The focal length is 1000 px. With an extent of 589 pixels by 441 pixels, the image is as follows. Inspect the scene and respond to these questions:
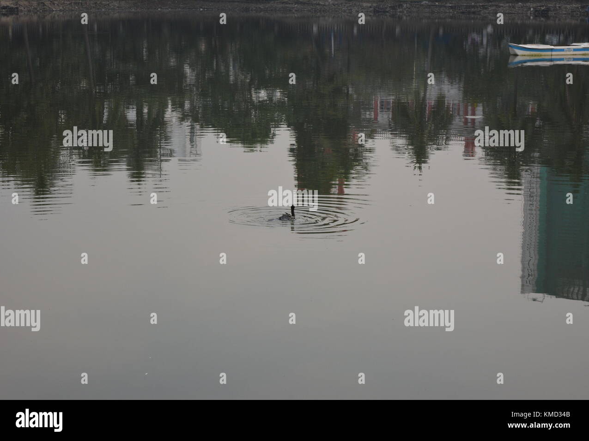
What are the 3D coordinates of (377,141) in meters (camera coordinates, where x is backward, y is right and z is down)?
(-46.98, 3.90, -3.73)

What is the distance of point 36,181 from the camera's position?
116 ft

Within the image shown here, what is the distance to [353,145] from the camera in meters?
46.0

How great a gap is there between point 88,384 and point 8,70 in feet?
212

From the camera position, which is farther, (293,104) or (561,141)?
(293,104)

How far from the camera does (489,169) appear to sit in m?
38.2

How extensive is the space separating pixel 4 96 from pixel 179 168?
28.2 meters

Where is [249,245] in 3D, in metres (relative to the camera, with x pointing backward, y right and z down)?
(-26.50, -1.20, 0.66)

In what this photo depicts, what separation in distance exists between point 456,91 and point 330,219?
42752mm

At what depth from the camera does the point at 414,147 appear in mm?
45071

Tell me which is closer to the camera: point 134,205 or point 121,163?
point 134,205

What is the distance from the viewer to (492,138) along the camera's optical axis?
155ft

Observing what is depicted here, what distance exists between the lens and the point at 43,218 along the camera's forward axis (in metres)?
29.8

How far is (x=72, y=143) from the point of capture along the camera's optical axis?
45515 millimetres

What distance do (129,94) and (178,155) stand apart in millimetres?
24548

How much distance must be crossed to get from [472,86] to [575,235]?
46041 millimetres

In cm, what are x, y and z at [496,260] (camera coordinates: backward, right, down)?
(-2548, 517, 102)

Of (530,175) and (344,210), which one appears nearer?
(344,210)

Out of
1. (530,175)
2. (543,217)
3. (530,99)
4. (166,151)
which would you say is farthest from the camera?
(530,99)

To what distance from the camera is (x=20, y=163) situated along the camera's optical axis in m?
39.3

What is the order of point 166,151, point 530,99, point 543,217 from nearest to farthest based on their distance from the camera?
point 543,217 → point 166,151 → point 530,99

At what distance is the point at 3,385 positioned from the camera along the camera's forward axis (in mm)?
17913

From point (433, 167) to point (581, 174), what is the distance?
5593mm
